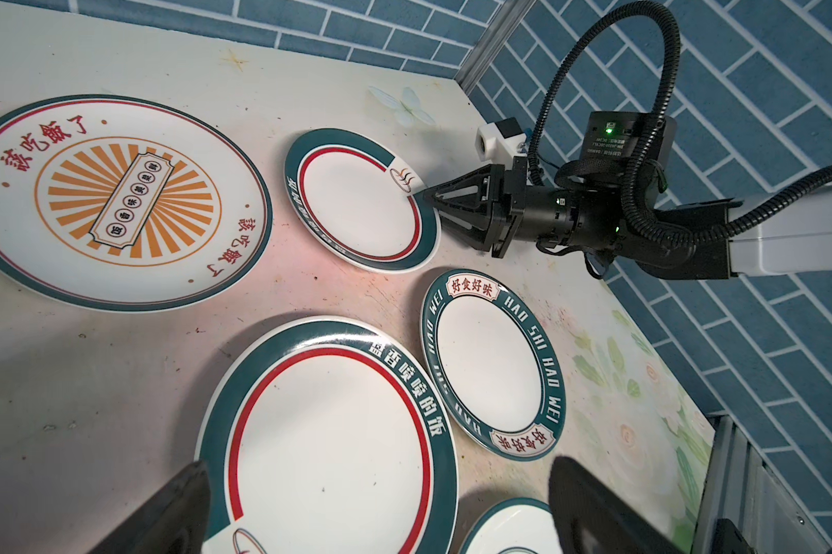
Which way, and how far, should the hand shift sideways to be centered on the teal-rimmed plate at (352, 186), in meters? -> 0.025 meters left.
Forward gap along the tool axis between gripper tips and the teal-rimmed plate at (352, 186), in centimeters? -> 33.1 centimeters.
